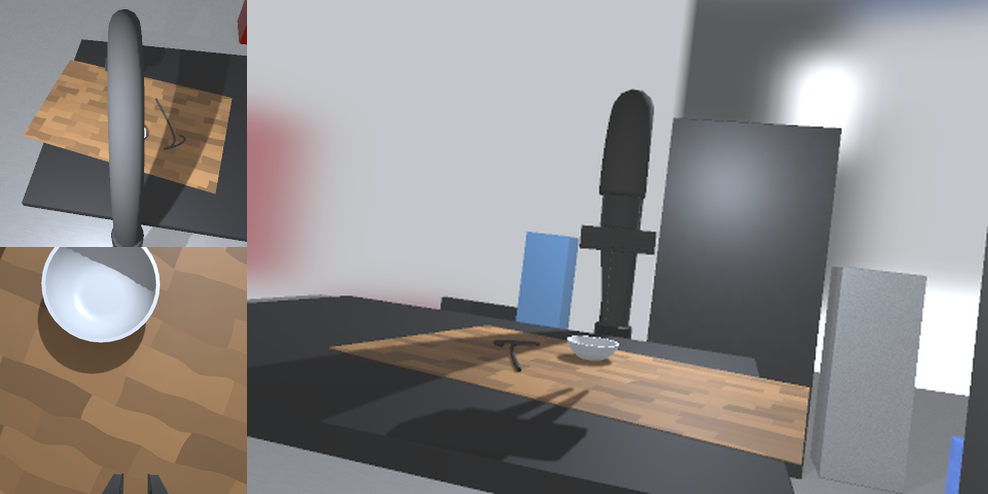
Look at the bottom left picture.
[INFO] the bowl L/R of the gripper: left
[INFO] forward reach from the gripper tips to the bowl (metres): 0.083
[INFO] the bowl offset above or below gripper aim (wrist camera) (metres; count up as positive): +0.133
